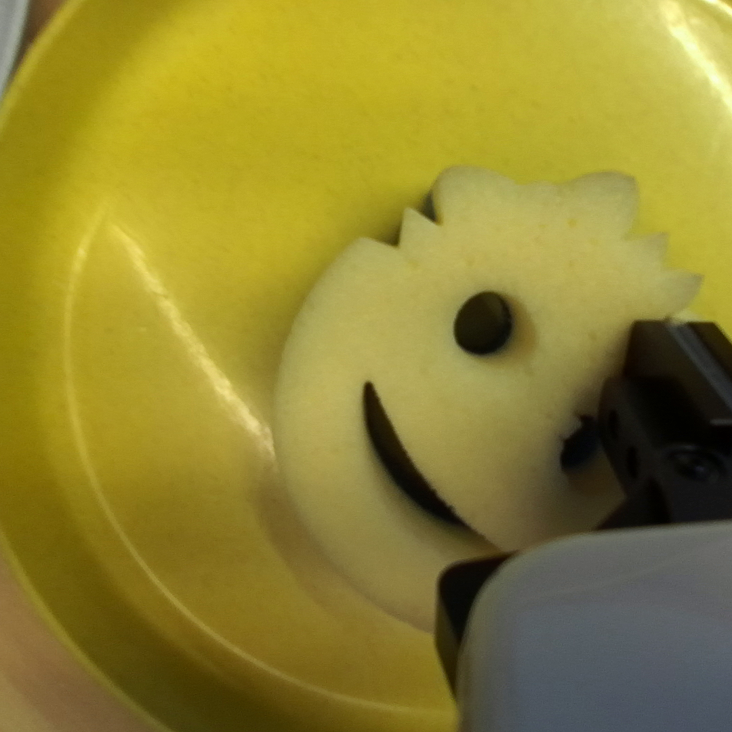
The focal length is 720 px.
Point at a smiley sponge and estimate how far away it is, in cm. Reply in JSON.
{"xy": [423, 312], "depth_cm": 15.6}
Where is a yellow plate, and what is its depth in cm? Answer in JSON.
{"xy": [167, 177], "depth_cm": 18.3}
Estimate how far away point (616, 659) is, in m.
0.067
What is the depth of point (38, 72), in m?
0.159
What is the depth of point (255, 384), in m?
0.192
